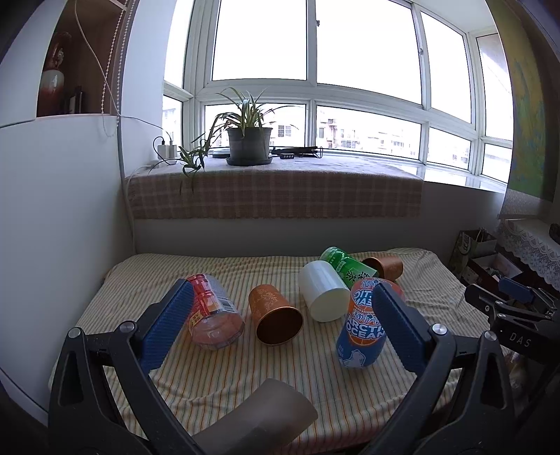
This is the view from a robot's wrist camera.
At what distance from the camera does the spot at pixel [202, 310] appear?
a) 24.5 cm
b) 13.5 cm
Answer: a) 24.5 cm
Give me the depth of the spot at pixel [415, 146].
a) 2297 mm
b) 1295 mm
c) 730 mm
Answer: b) 1295 mm
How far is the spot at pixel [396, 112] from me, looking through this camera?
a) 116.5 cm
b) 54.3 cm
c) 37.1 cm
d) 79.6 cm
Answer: a) 116.5 cm
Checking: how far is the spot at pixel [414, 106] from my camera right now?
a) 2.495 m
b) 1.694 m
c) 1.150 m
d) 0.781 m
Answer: c) 1.150 m
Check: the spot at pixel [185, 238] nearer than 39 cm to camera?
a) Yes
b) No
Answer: b) No
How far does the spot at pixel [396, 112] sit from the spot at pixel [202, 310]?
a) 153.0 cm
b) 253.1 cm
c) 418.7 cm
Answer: a) 153.0 cm
